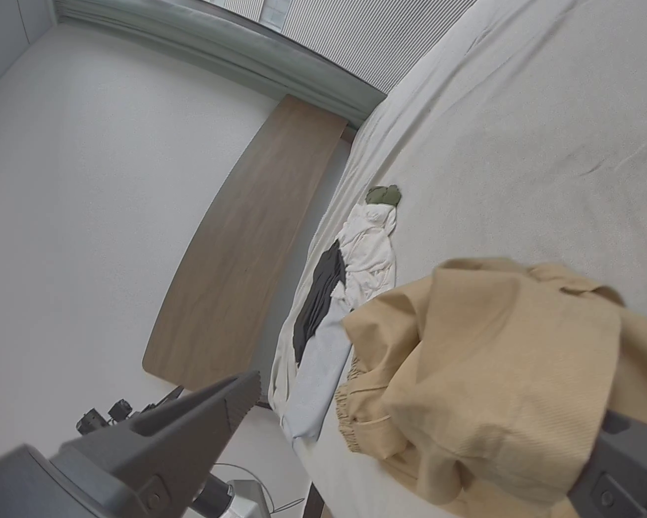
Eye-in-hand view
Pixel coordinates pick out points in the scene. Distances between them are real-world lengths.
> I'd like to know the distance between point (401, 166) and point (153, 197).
approx. 105.3 centimetres
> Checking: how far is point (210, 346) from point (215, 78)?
approx. 139.4 centimetres
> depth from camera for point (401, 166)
approx. 54.9 centimetres
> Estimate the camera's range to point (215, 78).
approx. 126.1 centimetres
